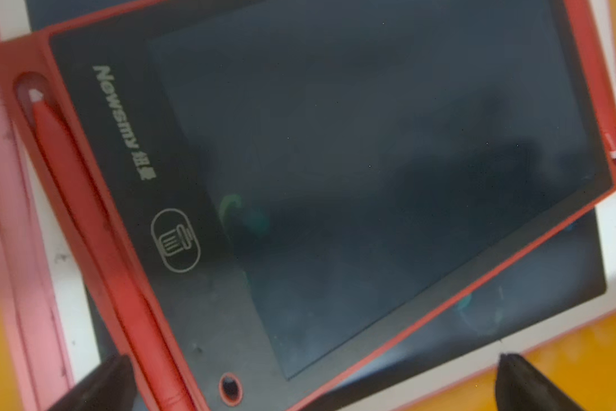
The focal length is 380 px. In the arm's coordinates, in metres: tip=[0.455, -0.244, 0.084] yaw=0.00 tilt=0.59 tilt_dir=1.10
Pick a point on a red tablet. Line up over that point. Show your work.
Red tablet: pixel (310, 136)
Where the gripper would land: (282, 312)
Gap right in the image ≈ 0.010 m
Gap up in the image ≈ 0.059 m
Image right, in the arm's axes = (cos(yaw), sin(yaw)) = (cos(0.00), sin(0.00)) = (1.000, 0.000)
Image up, in the arm's axes = (-sin(yaw), cos(yaw)) = (0.000, 1.000)
Move = gap right × image right + gap up × image up = 0.010 × (1.000, 0.000) + 0.059 × (0.000, 1.000) = (0.010, 0.059) m
Goal = tip + move = (0.455, -0.244) + (0.010, 0.059) = (0.465, -0.185) m
Distance to move = √(0.010² + 0.059²) = 0.060 m
Lined up before the move (within 0.02 m)? 0.060 ≥ 0.02, so no
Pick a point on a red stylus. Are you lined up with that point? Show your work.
Red stylus: pixel (62, 157)
Where the gripper would land: (282, 312)
Gap right in the image ≈ -0.070 m
Gap up in the image ≈ 0.051 m
Image right, in the arm's axes = (cos(yaw), sin(yaw)) = (cos(0.00), sin(0.00)) = (1.000, 0.000)
Image up, in the arm's axes = (-sin(yaw), cos(yaw)) = (0.000, 1.000)
Move = gap right × image right + gap up × image up = -0.070 × (1.000, 0.000) + 0.051 × (0.000, 1.000) = (-0.070, 0.051) m
Goal = tip + move = (0.455, -0.244) + (-0.070, 0.051) = (0.385, -0.193) m
Distance to move = √((-0.070)² + 0.051²) = 0.087 m
Lined up (within 0.02 m)? 0.087 ≥ 0.02, so no
